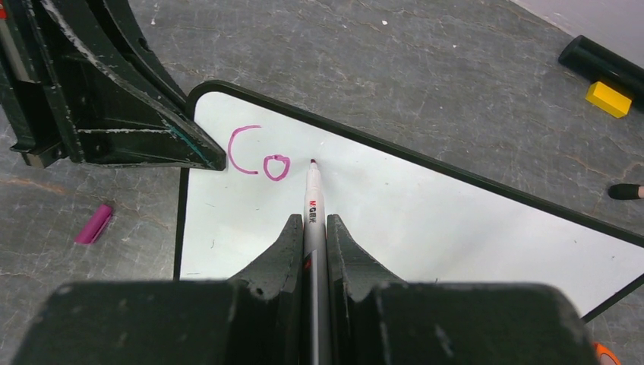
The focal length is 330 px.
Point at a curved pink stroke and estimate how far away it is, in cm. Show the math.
Pixel: (278, 157)
Endpoints: (263, 168), (289, 168)
Size in the image = 289 - 263 = 26 px
Actual size ≈ 1.6 cm
Distance from the camera = focal length · actual size / size in the image = 330 · 1.6 / 26 = 20.3 cm
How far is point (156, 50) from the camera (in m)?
0.38
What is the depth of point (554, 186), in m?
0.40
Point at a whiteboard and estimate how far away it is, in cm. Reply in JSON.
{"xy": [448, 232], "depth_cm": 20.7}
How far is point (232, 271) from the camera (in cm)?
27.1
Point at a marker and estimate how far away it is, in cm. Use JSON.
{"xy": [316, 321], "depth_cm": 8.4}
